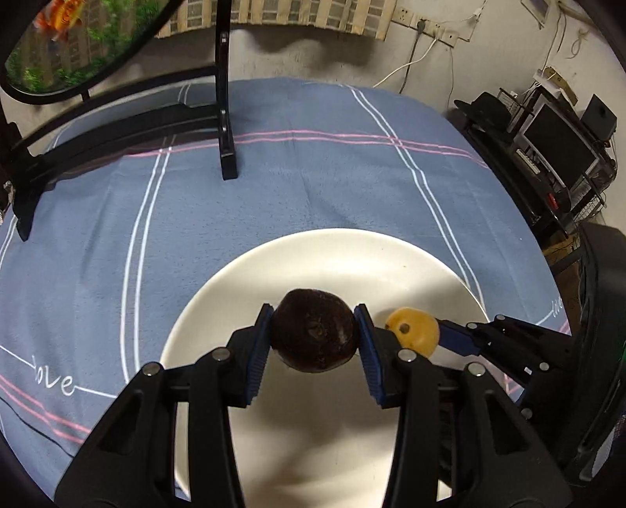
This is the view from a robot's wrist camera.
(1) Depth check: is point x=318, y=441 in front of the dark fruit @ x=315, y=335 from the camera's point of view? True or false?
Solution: false
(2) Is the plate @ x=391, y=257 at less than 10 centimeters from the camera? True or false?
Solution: false
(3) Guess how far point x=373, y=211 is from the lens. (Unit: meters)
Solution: It's roughly 0.234 meters from the lens.
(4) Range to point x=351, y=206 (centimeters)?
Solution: 23.3 centimeters.
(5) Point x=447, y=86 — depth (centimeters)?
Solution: 81.4 centimeters, roughly.
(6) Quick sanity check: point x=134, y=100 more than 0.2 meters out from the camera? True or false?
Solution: true
